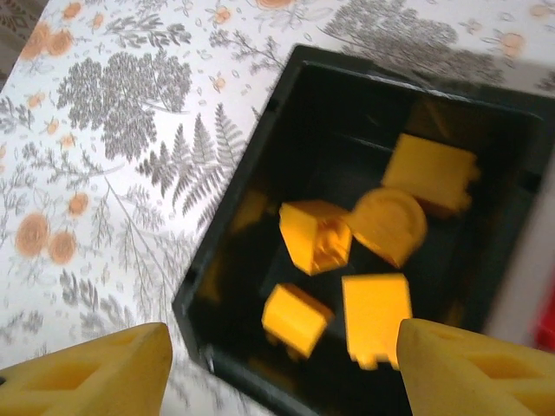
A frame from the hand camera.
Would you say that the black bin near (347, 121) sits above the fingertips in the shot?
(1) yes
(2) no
(1) yes
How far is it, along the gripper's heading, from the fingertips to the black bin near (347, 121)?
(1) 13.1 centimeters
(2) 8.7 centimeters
(1) 13.1 centimeters
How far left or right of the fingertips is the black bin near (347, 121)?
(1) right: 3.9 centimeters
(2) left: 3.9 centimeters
(1) right: 3.9 centimeters
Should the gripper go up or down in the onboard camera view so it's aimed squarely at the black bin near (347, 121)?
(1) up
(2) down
(1) up
